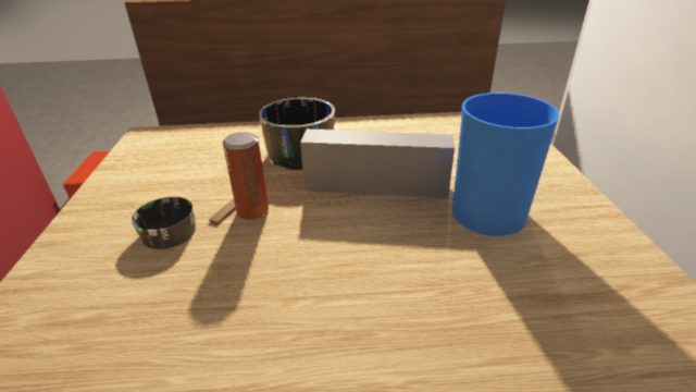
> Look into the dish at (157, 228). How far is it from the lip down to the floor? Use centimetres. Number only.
3.4
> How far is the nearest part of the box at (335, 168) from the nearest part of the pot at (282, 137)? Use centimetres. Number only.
2.4
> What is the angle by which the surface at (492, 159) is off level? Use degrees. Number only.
88
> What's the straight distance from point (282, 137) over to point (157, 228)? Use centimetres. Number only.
26.2
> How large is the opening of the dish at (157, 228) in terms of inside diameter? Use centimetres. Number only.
8.5
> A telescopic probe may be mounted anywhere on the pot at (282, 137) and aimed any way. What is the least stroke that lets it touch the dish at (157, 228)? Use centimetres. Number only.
19.8
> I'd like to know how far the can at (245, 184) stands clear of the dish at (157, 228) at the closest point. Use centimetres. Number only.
6.1
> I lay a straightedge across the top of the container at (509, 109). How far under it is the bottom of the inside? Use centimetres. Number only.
17.4
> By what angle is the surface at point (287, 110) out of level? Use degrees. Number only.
88
